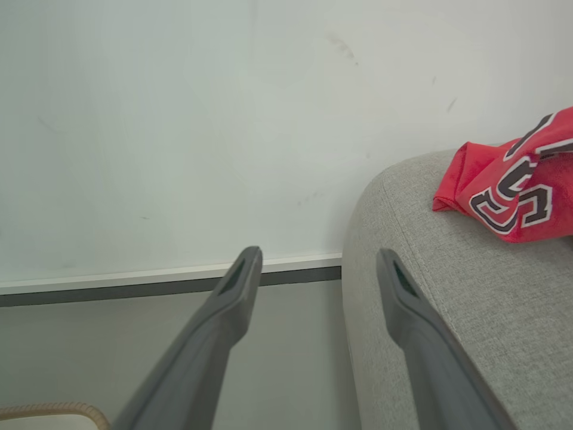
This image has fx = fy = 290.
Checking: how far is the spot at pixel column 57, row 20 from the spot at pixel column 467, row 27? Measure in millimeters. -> I get 505 mm.
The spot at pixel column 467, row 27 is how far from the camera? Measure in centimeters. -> Close to 35.7 cm.
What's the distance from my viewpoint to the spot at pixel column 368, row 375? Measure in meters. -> Somewhere near 0.220 m.
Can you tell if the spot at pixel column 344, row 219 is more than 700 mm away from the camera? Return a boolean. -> false
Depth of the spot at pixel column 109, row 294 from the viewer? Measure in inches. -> About 25.5 in from the camera.
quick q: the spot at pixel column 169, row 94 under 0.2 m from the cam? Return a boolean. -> false
